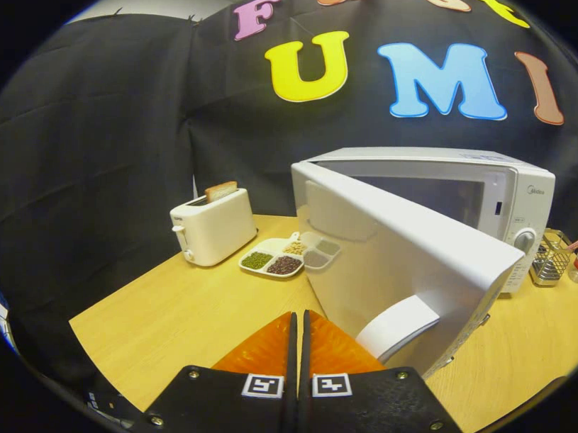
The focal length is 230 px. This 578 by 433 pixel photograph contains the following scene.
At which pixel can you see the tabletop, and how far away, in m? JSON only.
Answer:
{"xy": [178, 312], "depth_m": 0.369}

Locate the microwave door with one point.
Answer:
(405, 256)

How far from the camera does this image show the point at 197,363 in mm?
249

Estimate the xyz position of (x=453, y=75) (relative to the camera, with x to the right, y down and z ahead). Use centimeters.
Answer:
(44.6, -46.3, 40.1)

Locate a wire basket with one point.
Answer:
(551, 260)

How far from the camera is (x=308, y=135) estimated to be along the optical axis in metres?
0.714

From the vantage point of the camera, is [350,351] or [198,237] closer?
[350,351]

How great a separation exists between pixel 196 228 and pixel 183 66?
37.11 inches

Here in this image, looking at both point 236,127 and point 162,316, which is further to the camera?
point 236,127

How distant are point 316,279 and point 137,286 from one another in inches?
17.59

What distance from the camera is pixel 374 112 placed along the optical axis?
59.3cm

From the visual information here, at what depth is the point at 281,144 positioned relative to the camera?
2.517 feet

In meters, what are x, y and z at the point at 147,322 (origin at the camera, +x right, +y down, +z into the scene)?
(-0.273, 0.226, 0.336)

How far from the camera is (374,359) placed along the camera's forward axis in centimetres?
8.1

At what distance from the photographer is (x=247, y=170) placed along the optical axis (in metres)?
0.862

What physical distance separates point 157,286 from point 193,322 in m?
0.190

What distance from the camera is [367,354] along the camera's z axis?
86mm

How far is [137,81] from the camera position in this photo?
2.080ft

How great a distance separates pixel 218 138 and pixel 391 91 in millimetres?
667

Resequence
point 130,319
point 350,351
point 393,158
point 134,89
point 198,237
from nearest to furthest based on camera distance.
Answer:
1. point 350,351
2. point 393,158
3. point 130,319
4. point 198,237
5. point 134,89
